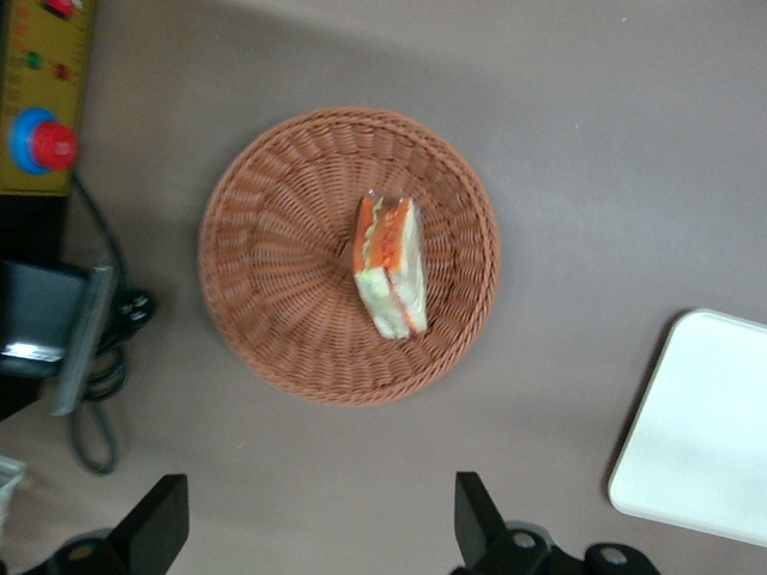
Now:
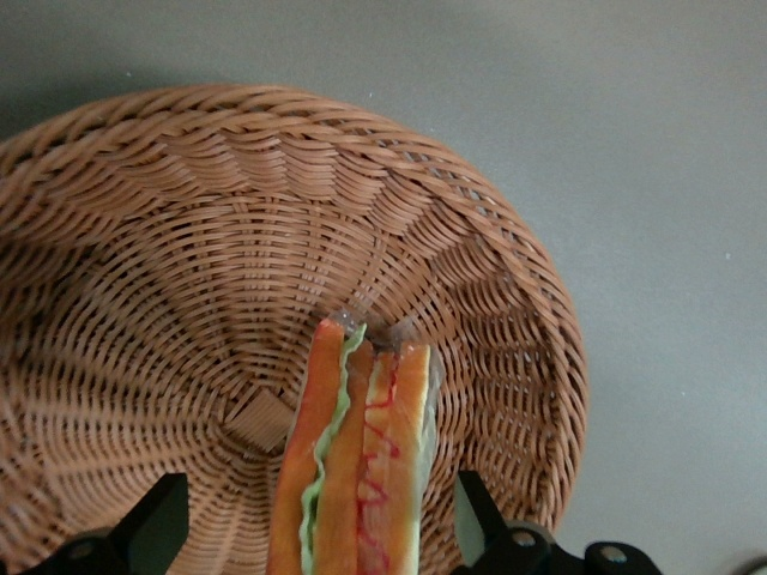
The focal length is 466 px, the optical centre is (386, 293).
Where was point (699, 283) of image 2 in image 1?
[563, 145]
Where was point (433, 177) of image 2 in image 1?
[389, 124]
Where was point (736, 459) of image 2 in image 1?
[631, 245]
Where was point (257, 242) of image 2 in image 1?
[329, 176]
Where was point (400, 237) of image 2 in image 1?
[392, 159]
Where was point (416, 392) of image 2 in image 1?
[405, 213]
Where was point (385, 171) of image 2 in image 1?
[371, 128]
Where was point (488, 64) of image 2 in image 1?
[412, 71]
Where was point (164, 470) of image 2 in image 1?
[313, 291]
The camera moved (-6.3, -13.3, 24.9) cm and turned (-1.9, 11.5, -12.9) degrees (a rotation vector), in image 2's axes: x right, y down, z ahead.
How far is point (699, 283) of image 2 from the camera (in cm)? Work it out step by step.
Match in image 1: (563, 145)
Lens distortion: small
Corrected for the turn = (563, 145) rotated by (1.9, -11.5, 12.9) degrees = (492, 168)
Parallax in x = 492 - 699 = -207 px
Pixels from centre = 492 - 386 = 106 px
Depth = (focal length * move right - pixels from centre * move ahead) / parallax = (466 * (-6.3) - 106 * 24.9) / (-207) = (-2935.8 - 2639.4) / (-207) = -5575.2 / (-207) = 26.9 cm
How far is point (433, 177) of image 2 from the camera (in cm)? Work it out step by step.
Match in image 1: (389, 124)
Lens distortion: small
Corrected for the turn = (389, 124) rotated by (1.9, -11.5, 12.9) degrees = (335, 99)
Parallax in x = 335 - 433 = -98 px
Pixels from centre = 335 - 386 = -51 px
Depth = (focal length * move right - pixels from centre * move ahead) / parallax = (466 * (-6.3) - (-51) * 24.9) / (-98) = (-2935.8 - (-1269.9)) / (-98) = -1665.9 / (-98) = 17.0 cm
